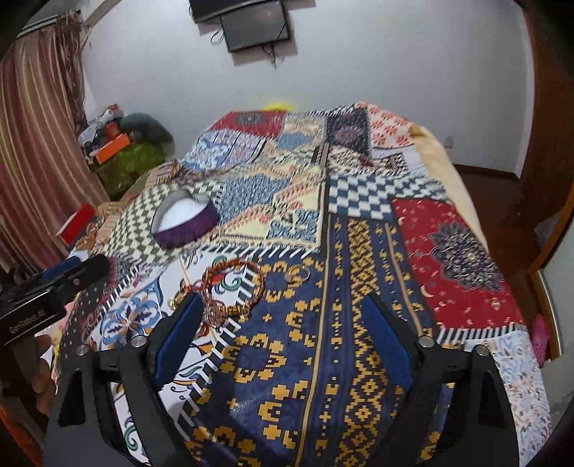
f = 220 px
d(the point at (112, 354), the patchwork bedspread seen at (448, 251)) (centimetres) = 30
d(the point at (216, 123), the point at (230, 417)) (centimetres) = 82
d(the point at (285, 392), the point at (166, 72)) (centimetres) = 187
d(the point at (387, 304), the point at (101, 221)) (centimetres) = 116
d_depth(the point at (166, 72), the patchwork bedspread seen at (448, 251)) (centimetres) = 94
the point at (230, 417)/the point at (387, 304) farther from lens = point at (387, 304)
depth to the point at (101, 221) (centimetres) = 82
